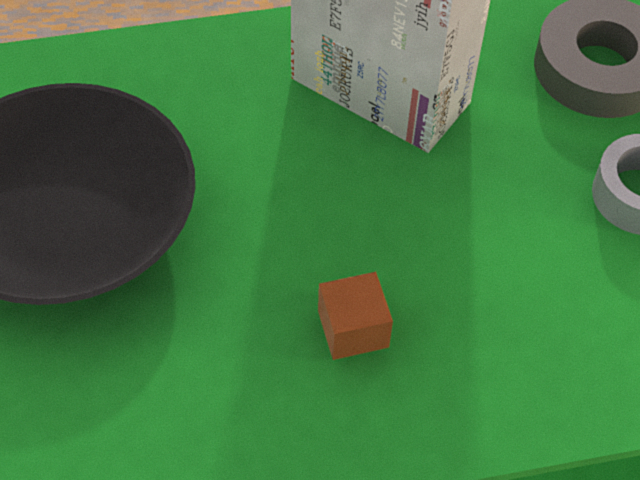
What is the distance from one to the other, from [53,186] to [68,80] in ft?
0.236

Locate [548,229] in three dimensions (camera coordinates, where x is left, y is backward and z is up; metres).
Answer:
(-0.110, -0.553, 0.005)

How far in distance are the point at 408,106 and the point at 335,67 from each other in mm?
43

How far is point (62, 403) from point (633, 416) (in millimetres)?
247

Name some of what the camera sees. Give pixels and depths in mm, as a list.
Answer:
- block [354,315]: 494 mm

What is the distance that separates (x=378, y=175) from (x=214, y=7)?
182.8 centimetres

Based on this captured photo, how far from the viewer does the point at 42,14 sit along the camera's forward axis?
2307 millimetres

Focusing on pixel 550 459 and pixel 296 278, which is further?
pixel 296 278

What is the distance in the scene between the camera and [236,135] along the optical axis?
582 mm

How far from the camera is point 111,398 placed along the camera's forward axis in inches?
19.65

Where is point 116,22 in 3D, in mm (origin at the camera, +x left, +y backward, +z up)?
(406, -2299, 434)

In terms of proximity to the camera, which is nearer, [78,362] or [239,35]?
[78,362]

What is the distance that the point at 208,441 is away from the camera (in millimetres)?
489

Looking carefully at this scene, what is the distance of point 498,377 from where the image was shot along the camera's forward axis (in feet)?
1.668

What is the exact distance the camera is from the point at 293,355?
1.681 ft

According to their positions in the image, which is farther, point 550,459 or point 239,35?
point 239,35

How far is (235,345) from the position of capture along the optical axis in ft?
1.689

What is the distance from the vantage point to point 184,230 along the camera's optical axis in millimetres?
549
